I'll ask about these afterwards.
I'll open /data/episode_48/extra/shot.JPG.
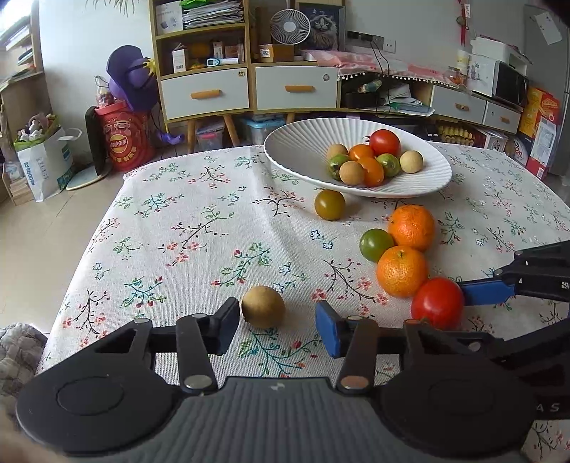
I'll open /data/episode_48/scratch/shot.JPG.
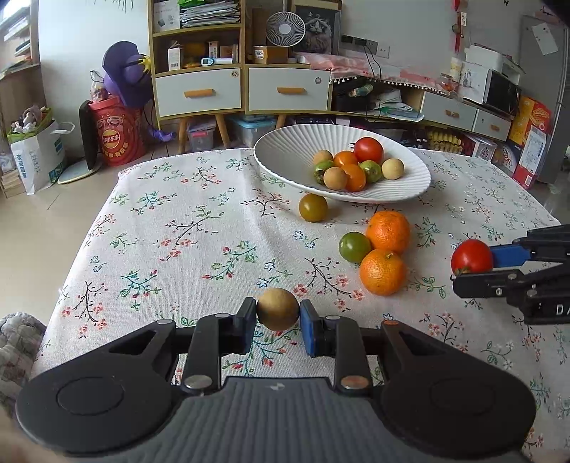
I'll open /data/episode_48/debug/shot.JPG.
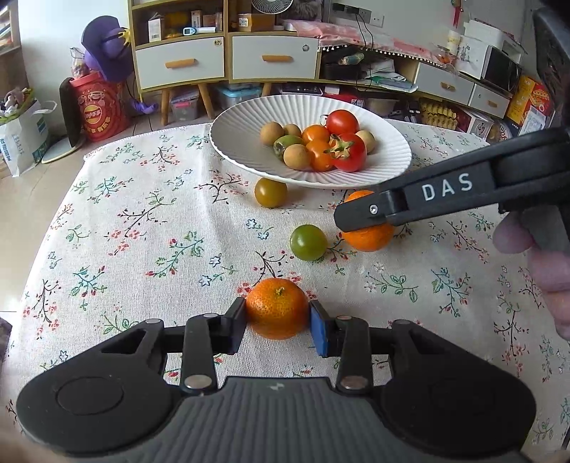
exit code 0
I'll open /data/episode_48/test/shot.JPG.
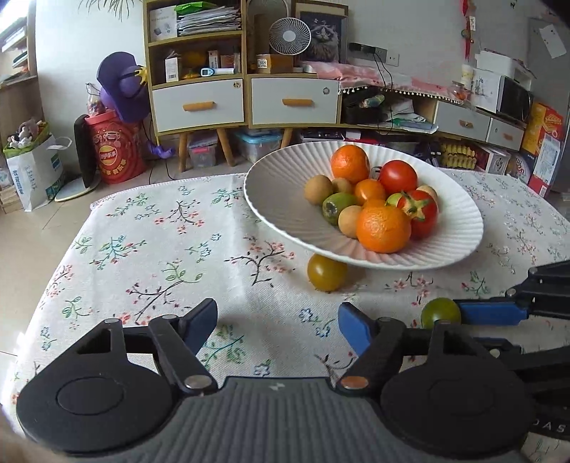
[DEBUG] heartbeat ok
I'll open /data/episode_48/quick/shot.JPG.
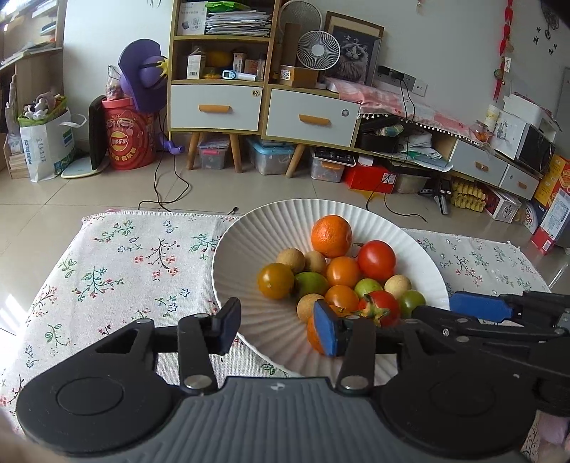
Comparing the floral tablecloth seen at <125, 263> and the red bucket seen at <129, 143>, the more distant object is the red bucket.
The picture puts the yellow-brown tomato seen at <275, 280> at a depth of 199mm.
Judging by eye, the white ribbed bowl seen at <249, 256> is 232mm from the camera.
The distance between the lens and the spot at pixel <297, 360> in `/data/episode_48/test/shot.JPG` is 137mm.
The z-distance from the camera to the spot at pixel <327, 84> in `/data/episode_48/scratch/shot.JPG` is 1000mm.
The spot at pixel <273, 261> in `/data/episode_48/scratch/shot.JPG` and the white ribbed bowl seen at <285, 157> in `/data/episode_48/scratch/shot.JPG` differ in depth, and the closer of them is the spot at pixel <273, 261> in `/data/episode_48/scratch/shot.JPG`.
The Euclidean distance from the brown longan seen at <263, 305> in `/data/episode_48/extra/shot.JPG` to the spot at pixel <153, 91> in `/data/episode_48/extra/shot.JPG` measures 1191mm.
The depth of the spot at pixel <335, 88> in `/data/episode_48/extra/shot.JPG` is 994mm.
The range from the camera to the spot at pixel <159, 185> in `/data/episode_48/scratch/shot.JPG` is 305mm.
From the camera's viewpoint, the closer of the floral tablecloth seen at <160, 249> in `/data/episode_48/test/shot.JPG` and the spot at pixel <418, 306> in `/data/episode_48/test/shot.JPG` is the spot at pixel <418, 306> in `/data/episode_48/test/shot.JPG`.
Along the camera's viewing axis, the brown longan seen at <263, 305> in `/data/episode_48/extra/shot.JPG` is 149mm out.
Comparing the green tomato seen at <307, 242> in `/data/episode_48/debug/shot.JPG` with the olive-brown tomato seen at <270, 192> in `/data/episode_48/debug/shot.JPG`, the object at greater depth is the olive-brown tomato.
